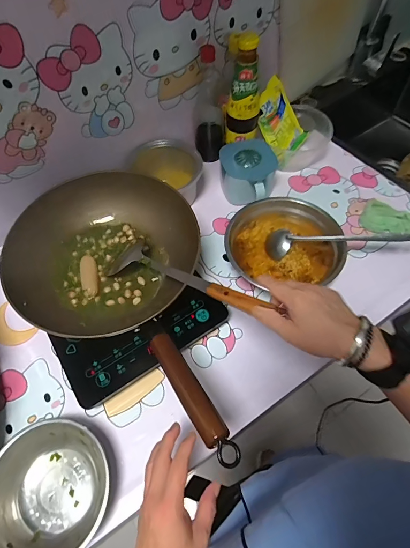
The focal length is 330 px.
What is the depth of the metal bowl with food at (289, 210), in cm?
63.6
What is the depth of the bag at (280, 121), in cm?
74.2
